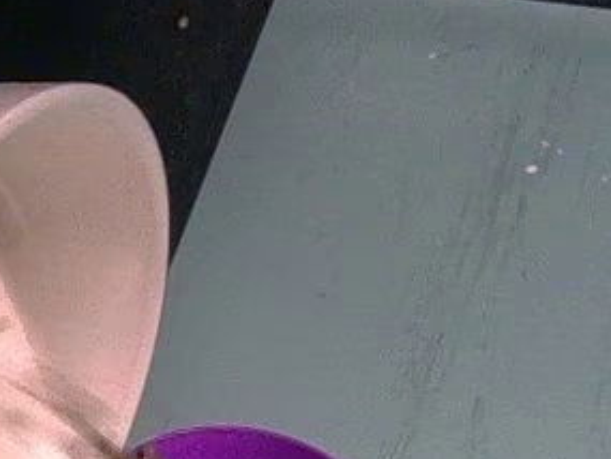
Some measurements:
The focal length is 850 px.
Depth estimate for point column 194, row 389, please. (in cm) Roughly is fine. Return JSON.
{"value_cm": 75}
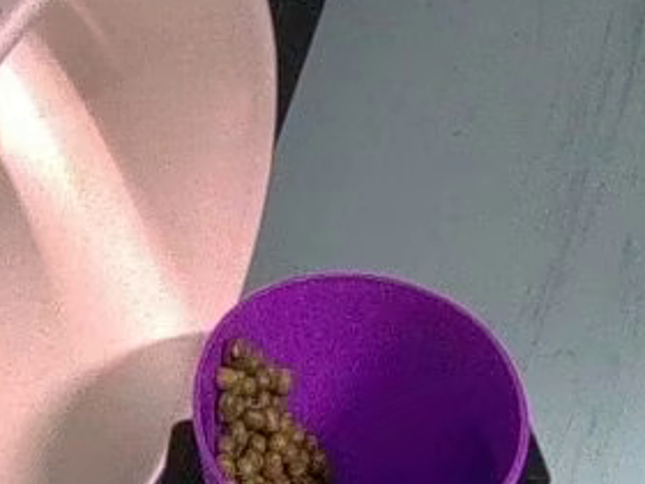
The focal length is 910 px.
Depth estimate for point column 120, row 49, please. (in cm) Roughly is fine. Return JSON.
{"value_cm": 21}
